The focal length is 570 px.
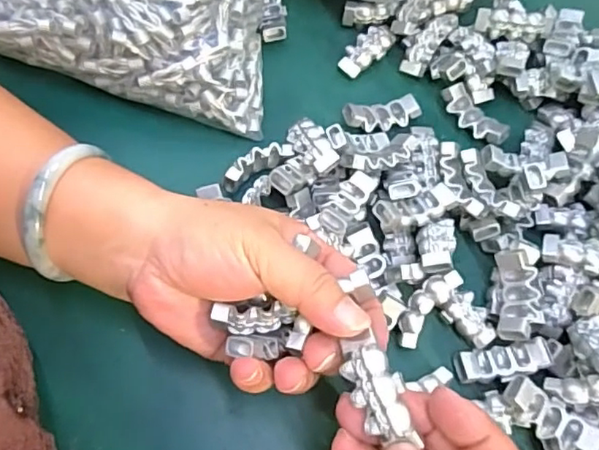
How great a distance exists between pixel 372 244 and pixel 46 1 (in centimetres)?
22.9

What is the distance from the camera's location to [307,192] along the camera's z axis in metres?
0.327

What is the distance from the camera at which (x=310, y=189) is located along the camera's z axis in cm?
32.9

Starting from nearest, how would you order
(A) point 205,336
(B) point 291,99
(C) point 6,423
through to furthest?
(C) point 6,423
(A) point 205,336
(B) point 291,99

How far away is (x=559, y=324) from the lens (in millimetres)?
325

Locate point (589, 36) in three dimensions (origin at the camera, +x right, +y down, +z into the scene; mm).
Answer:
(194, -127, 394)

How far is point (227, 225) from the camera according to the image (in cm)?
23.8

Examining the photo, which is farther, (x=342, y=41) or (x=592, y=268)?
(x=342, y=41)

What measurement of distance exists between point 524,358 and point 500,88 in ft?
0.564

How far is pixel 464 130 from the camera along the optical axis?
0.368m

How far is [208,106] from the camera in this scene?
13.08 inches

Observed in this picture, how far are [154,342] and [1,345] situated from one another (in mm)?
98

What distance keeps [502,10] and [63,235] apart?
0.304m

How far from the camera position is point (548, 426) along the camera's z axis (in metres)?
0.297

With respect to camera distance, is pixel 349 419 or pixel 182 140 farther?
pixel 182 140

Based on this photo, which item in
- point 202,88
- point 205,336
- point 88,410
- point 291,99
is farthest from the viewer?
point 291,99

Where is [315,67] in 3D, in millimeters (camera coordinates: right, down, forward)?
(11, -106, 379)

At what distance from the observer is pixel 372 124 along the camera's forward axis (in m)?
0.357

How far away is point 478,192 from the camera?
13.11 inches

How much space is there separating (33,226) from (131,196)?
0.045 meters

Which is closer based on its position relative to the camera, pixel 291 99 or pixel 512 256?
pixel 512 256

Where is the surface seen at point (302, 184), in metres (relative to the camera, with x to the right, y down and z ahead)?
(0.001, -0.024, 0.328)

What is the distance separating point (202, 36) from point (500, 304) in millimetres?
223
